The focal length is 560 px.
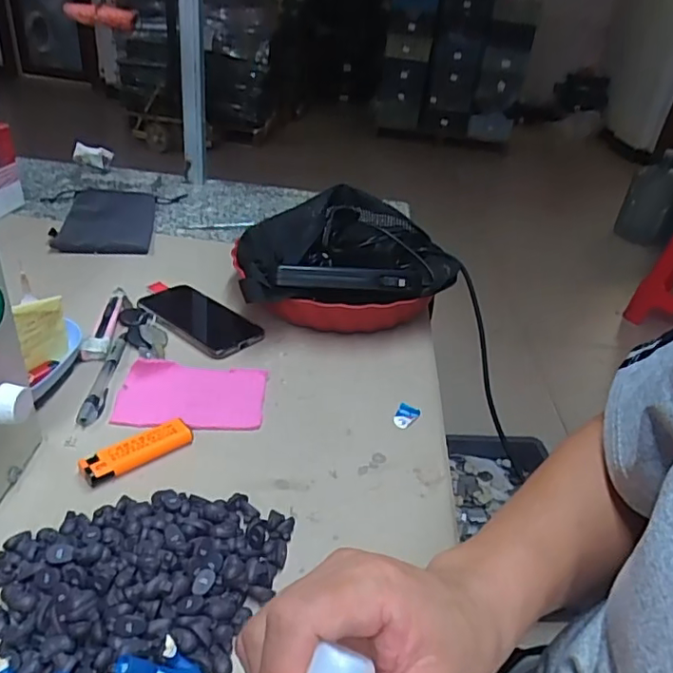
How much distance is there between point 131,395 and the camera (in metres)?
0.485

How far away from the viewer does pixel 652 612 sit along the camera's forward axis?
0.226 meters

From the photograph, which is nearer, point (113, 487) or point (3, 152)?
point (113, 487)

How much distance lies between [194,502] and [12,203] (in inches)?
26.05

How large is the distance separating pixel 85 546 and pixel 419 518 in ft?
0.727

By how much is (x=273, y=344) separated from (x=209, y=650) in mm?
315

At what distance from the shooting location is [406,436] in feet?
1.572

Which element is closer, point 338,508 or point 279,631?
point 279,631

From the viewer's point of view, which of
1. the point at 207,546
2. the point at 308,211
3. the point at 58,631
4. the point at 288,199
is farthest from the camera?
the point at 288,199

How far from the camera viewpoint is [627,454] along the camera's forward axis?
316 millimetres

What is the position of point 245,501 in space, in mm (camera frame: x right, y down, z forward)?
(-63, 115, 391)

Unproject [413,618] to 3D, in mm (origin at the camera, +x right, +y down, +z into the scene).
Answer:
(28, 104, 208)

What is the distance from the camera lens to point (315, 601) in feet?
0.627

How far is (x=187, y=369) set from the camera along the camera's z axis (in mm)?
517

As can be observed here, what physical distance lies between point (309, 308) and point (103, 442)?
0.763 ft

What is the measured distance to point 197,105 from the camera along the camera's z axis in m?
0.932

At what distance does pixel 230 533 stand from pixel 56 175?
885mm

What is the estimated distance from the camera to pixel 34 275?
29.37 inches

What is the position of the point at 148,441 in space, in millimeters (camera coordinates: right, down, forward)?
(-143, 80, 427)

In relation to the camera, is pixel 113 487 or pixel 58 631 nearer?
pixel 58 631

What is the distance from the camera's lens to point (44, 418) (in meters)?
0.442

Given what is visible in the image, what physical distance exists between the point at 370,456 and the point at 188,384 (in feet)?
0.583

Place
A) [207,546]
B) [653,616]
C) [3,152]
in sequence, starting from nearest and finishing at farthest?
[653,616] < [207,546] < [3,152]
